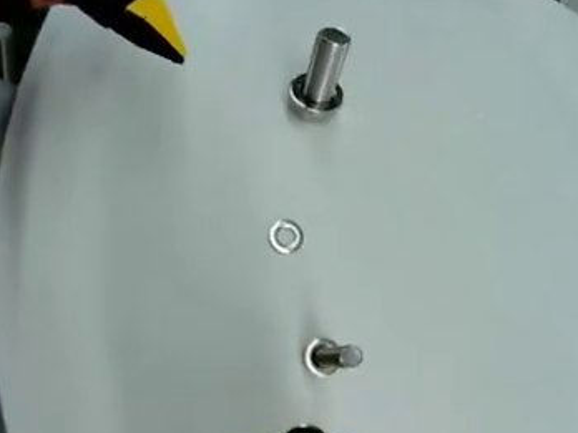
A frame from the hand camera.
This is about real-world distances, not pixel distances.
Going straight from pixel (268,171) to pixel (352,403) covers 14.4 centimetres.
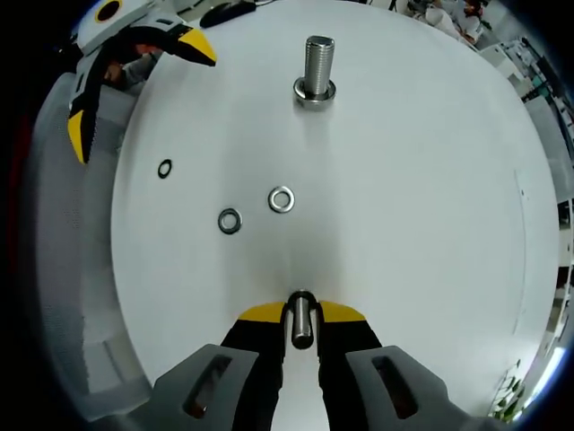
Going straight from the large bolt at pixel (316,73) to pixel (262,120) covers 6.1 centimetres.
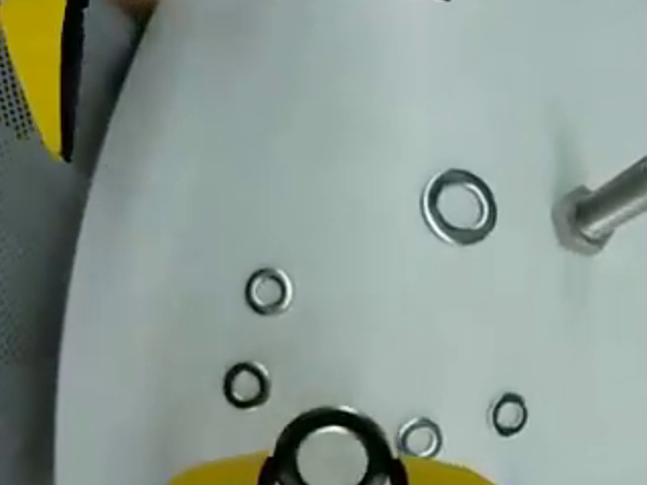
Going straight from pixel (142,299) to pixel (437,234) covers 13.1 centimetres.
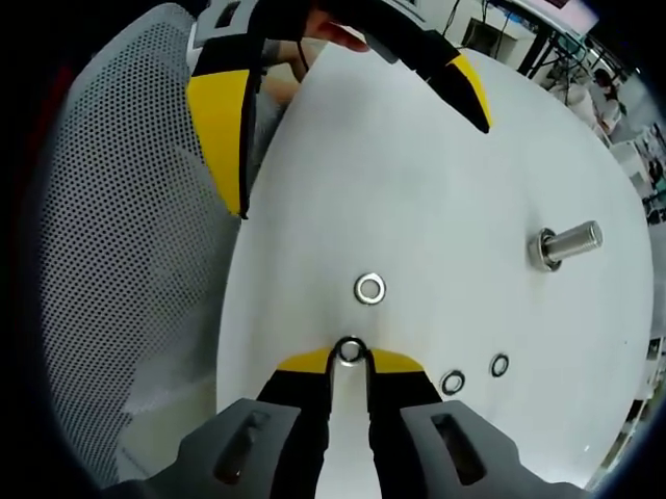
Going straight from the round silver metal washer at pixel (351,350) to pixel (490,139) covers 22.1 centimetres.
